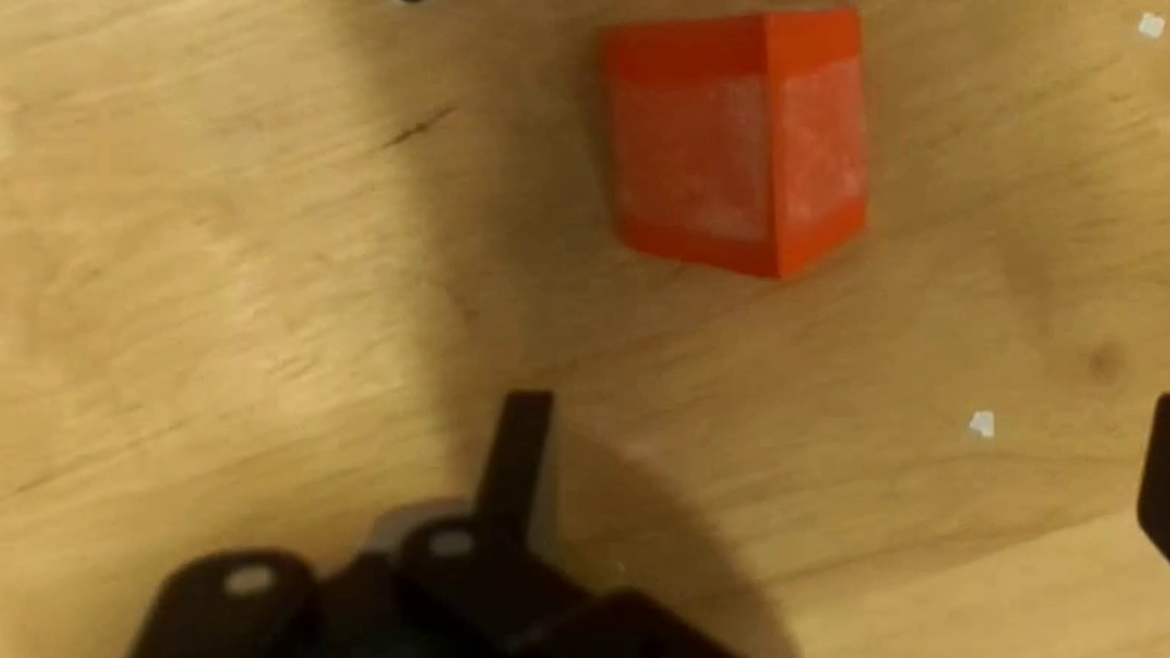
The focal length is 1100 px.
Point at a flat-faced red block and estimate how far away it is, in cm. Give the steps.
Position in the image: (738, 112)
Edge pixels: (730, 19), (746, 273)
Apparent size = sqrt((746 - 730)^2 + (273 - 19)^2) = 255 px
True size ≈ 3.9 cm
Distance from the camera = focal length * true size / apparent size = 1100 * 3.9 / 255 = 16.8 cm
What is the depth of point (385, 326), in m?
0.206
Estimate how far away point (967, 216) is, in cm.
20.9
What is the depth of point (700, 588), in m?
0.226
